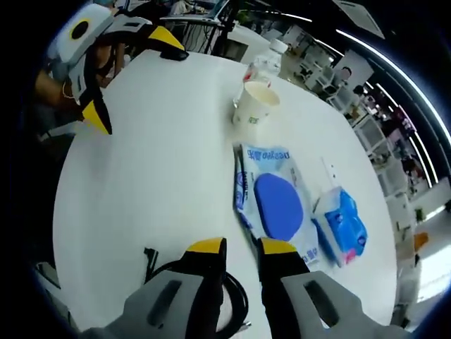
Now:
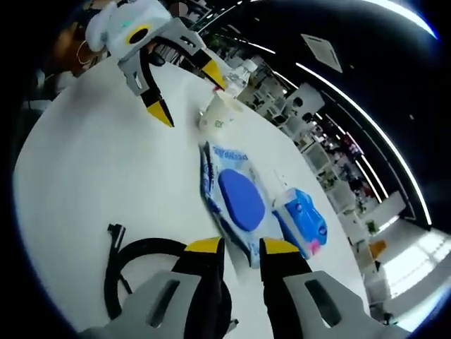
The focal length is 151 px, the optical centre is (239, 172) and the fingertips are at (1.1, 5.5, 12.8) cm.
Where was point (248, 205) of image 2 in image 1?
[284, 215]
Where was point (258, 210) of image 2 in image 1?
[295, 218]
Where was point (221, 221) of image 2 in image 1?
[252, 238]
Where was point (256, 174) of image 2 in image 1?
[298, 174]
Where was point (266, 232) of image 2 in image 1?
[300, 242]
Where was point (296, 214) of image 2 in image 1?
[335, 225]
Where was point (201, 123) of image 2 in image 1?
[235, 120]
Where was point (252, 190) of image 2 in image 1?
[292, 195]
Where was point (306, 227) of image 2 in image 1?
[344, 237]
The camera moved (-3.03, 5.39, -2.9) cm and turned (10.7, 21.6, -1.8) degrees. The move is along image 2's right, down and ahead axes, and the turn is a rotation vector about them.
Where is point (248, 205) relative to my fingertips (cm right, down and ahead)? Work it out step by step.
In image 1: (284, 215)
Lens distortion: small
Without the rotation = (284, 215) rotated by (-10.7, -21.6, 1.8) degrees = (225, 246)
Disparity in y = 246 - 205 = 41 px
Pixels from centre = 246 - 172 = 74 px
Depth = (focal length × move down - pixels from centre × move ahead) / disparity = (151 × 5.39 - 74 × (-2.9)) / 41 = (813.89 - (-214.6)) / 41 = 1028.49 / 41 = 25.1 cm
Right of the camera ≈ 1.5 cm
Down from the camera ≈ 5.7 cm
From the fingertips = (right, down, depth) - fingertips = (1.5, 5.7, 25.1) - (1.1, 5.5, 12.8) = (0.4, 0.2, 12.3) cm
Between the fingers? no
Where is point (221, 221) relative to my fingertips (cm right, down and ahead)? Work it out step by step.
In image 1: (252, 238)
Lens distortion: small
Without the rotation = (252, 238) rotated by (-10.7, -21.6, 1.8) degrees = (189, 279)
Disparity in y = 279 - 221 = 58 px
Pixels from centre = 279 - 172 = 107 px
Depth = (focal length × move down - pixels from centre × move ahead) / disparity = (151 × 5.39 - 107 × (-2.9)) / 58 = (813.89 - (-310.3)) / 58 = 1124.19 / 58 = 19.4 cm
Right of the camera ≈ -2.4 cm
Down from the camera ≈ 6.6 cm
From the fingertips = (right, down, depth) - fingertips = (-2.4, 6.6, 19.4) - (1.1, 5.5, 12.8) = (-3.5, 1.1, 6.6) cm
Between the fingers? no
